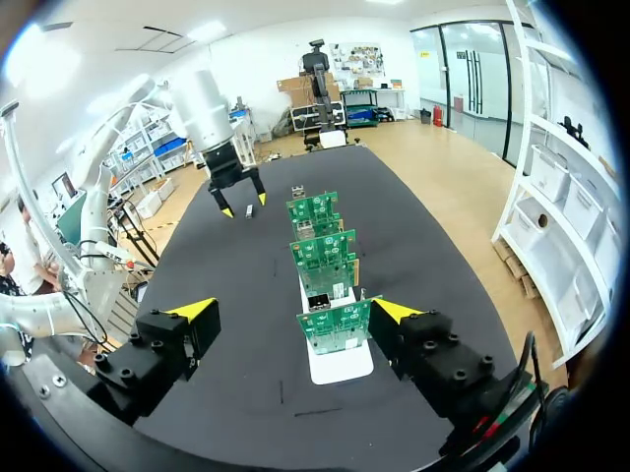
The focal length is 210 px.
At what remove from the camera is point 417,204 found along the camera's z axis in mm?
425

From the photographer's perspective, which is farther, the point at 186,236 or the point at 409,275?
the point at 186,236

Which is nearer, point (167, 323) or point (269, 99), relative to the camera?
point (167, 323)

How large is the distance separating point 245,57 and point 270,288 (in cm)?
412.2

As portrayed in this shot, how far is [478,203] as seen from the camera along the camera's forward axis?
1.37 m

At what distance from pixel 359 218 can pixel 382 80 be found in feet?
14.67

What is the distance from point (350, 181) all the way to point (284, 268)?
0.32 meters

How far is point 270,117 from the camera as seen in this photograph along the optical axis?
11.484 feet

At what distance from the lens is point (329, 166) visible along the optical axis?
0.65 meters

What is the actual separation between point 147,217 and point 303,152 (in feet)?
8.45

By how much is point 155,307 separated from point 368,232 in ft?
1.58

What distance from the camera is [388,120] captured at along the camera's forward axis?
3469 mm

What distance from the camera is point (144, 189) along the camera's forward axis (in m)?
3.12

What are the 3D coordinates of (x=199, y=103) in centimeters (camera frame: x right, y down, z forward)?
(-20.3, -24.9, 31.9)

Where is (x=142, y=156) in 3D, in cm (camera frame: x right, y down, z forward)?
(-386.6, -176.7, 369.6)

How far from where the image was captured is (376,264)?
0.34 m

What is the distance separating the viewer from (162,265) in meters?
0.45

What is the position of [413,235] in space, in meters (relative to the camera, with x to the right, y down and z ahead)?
(0.214, 0.011, 0.360)

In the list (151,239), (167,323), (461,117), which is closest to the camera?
(167,323)

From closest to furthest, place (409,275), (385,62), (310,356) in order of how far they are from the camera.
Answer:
(310,356)
(409,275)
(385,62)

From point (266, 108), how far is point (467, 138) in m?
3.71

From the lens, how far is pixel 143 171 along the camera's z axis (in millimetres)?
3863

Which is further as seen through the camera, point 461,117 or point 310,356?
point 461,117
